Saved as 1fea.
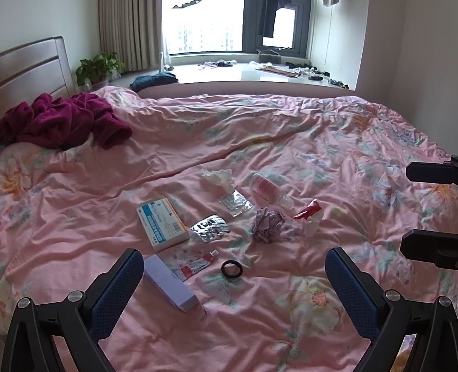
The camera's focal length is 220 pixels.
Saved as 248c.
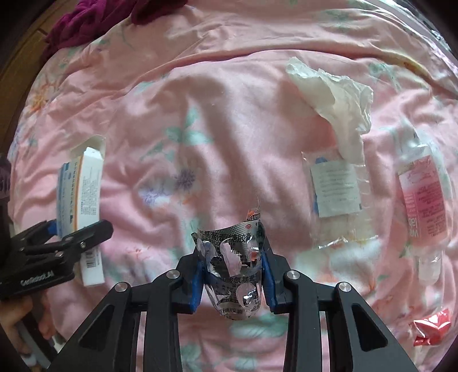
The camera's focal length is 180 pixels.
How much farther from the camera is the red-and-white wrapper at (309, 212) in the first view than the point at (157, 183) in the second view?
26.2 centimetres
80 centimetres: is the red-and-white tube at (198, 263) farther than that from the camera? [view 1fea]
no
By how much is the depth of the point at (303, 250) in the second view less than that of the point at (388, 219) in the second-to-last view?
31.0 centimetres
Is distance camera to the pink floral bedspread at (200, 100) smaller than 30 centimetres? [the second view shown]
yes
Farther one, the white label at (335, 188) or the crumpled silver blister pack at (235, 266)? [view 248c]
the white label
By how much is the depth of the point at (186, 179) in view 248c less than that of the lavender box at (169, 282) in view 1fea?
15.7 centimetres
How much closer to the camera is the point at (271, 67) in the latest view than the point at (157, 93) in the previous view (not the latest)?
98.1 centimetres
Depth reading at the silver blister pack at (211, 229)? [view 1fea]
41.0 centimetres
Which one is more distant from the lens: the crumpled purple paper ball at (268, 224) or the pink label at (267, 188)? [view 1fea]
the pink label
